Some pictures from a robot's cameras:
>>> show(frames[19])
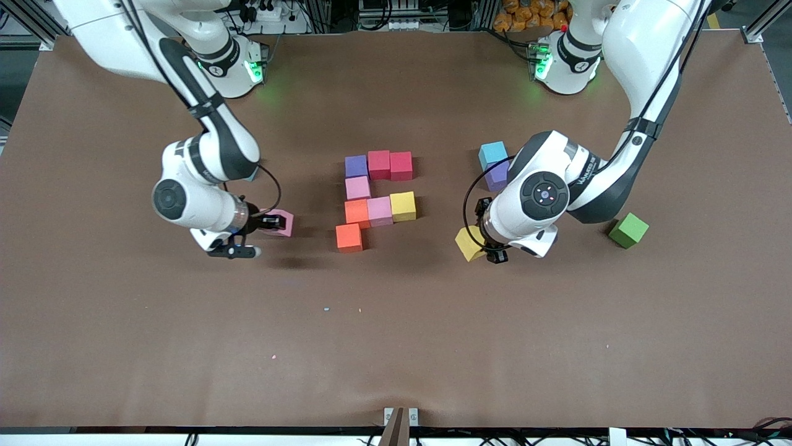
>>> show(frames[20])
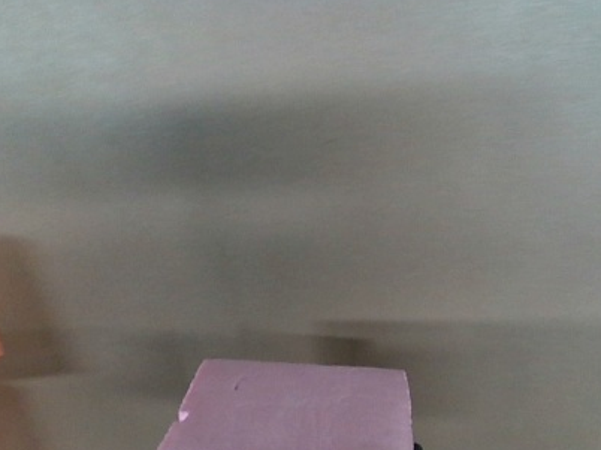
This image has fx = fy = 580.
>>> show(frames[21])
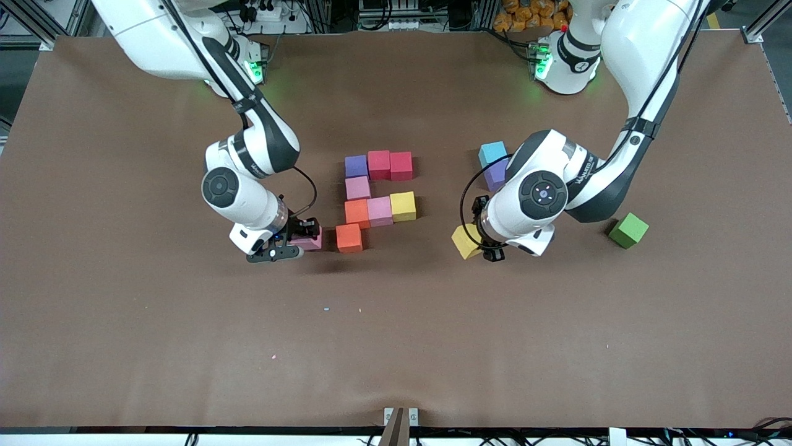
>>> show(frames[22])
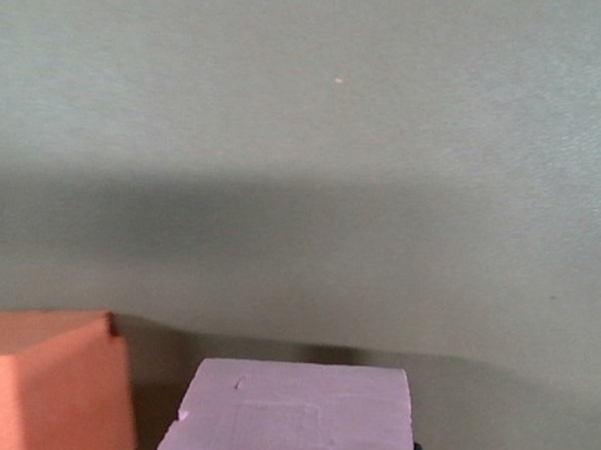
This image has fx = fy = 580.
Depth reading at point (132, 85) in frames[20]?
Depth: 208mm.
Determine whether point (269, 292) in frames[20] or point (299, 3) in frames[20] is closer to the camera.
The closer one is point (299, 3) in frames[20].
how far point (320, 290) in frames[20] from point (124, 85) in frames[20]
roughly 100mm
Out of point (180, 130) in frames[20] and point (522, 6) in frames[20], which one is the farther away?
Point (180, 130) in frames[20] is the farther one.
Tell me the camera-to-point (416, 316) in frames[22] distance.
It's roughly 208mm from the lens.
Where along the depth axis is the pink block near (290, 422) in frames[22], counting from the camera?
Close to 137mm.
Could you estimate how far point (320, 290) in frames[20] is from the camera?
Point (320, 290) in frames[20] sits about 211mm away.
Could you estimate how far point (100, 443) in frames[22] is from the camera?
Roughly 216mm.
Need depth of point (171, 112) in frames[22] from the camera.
220mm from the camera.
